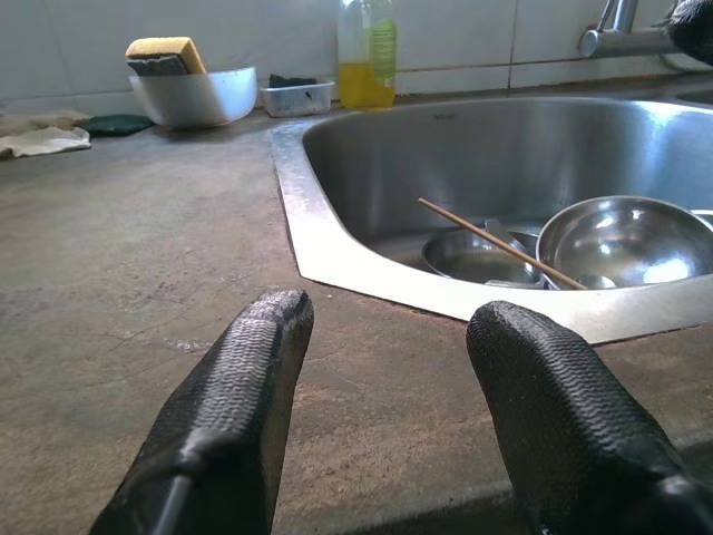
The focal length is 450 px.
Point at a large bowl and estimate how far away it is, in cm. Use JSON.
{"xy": [214, 99], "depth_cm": 46.8}
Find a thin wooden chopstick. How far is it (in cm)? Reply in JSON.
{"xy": [429, 205], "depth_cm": 60.4}
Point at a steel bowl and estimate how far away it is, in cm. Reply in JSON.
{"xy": [625, 240], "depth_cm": 43.3}
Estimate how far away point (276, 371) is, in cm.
7.3
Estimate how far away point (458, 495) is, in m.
0.10
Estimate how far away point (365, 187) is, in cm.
56.2
